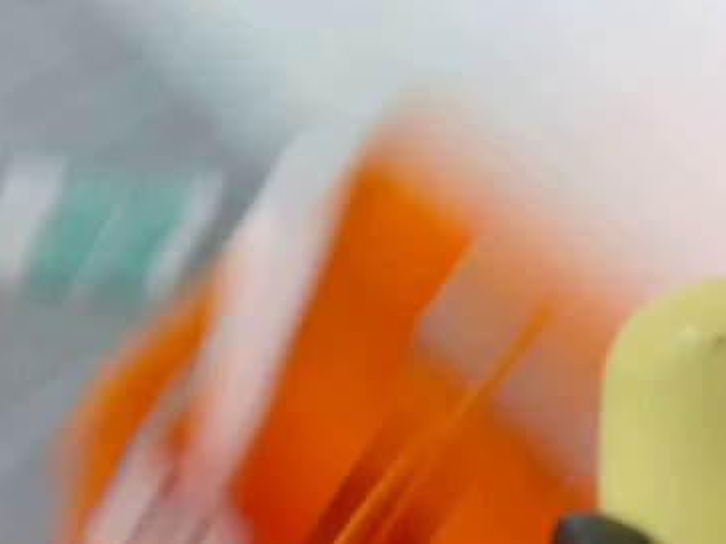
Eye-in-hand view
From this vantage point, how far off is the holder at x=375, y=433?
Roughly 39.3 cm

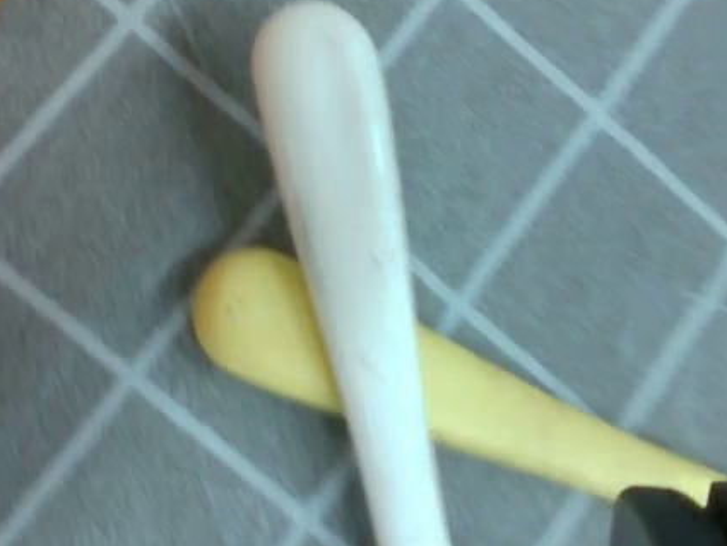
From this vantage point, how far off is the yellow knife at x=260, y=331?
Roughly 19.8 cm

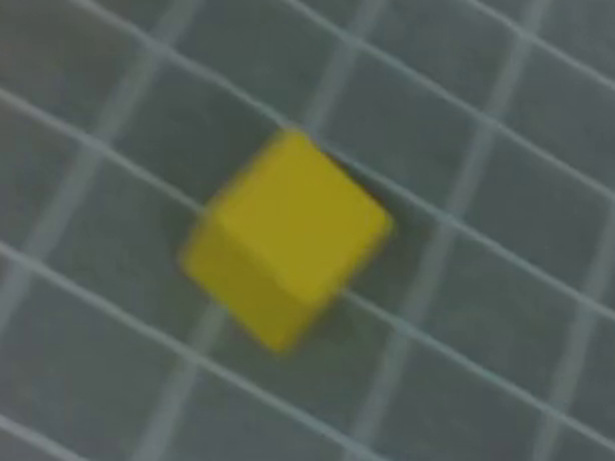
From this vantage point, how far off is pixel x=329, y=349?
Roughly 32.5 cm

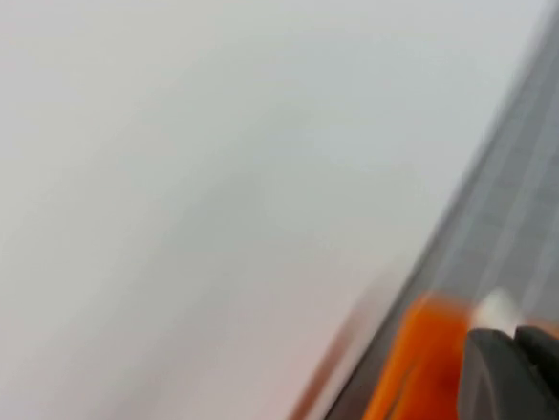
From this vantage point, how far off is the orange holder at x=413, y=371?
Roughly 42.6 cm

